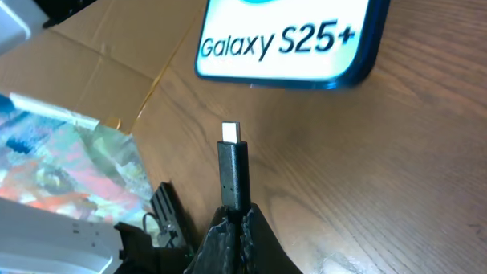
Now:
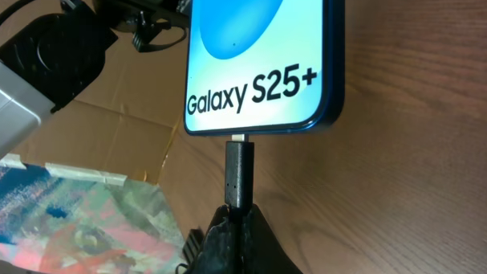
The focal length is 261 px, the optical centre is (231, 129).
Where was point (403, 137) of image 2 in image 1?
[387, 123]
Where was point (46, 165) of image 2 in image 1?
[12, 95]
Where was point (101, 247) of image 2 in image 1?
[63, 188]
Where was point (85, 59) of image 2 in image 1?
moved
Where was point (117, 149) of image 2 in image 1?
[93, 91]
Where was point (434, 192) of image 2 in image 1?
[405, 175]
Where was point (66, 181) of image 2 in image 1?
[33, 116]
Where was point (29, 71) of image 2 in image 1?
moved
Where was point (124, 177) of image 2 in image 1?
[97, 121]
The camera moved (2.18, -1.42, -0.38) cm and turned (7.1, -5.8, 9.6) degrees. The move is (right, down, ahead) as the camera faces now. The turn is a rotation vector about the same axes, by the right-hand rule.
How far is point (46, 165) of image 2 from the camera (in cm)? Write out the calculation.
Same point in image 1: (12, 95)
Lens distortion: small
Corrected for the turn = (12, 95) rotated by (-7.1, 5.8, -9.6) degrees = (54, 161)
Disparity in x = 54 − 46 = 8 px, too small to triangulate
Estimated depth ≈ 77.0 cm
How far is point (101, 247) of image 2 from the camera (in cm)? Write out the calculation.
Same point in image 1: (63, 188)
Lens distortion: small
Corrected for the turn = (63, 188) rotated by (-7.1, 5.8, -9.6) degrees = (106, 244)
Disparity in x = 106 − 101 = 5 px, too small to triangulate
Estimated depth ≈ 92.3 cm
